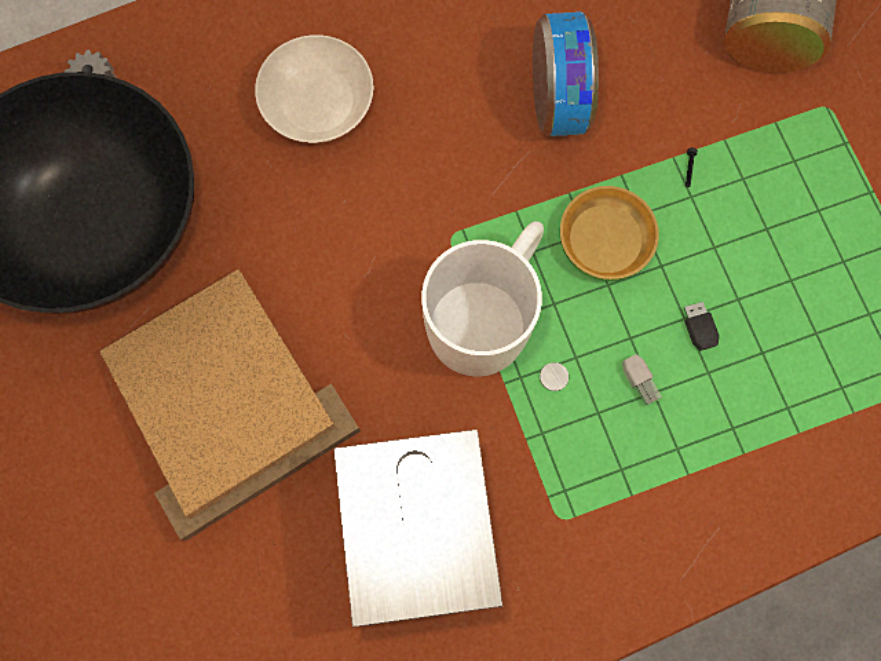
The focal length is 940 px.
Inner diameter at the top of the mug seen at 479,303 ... 7.1 cm
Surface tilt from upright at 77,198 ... 90 deg
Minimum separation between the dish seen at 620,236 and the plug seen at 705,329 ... 4.0 cm
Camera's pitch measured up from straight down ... 14 deg
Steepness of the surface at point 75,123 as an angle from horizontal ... 52 deg
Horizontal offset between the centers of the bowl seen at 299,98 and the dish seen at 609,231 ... 24.1 cm
